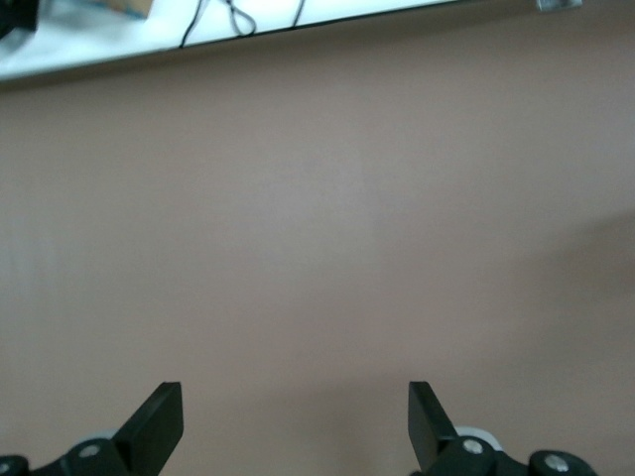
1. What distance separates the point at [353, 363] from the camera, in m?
0.644m
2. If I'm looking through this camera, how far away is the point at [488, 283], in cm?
63.3cm
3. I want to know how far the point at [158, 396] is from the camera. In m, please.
0.140m
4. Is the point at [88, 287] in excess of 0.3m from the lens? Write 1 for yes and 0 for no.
1
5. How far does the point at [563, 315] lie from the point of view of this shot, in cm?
62.6cm
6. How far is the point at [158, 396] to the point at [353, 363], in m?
0.538m
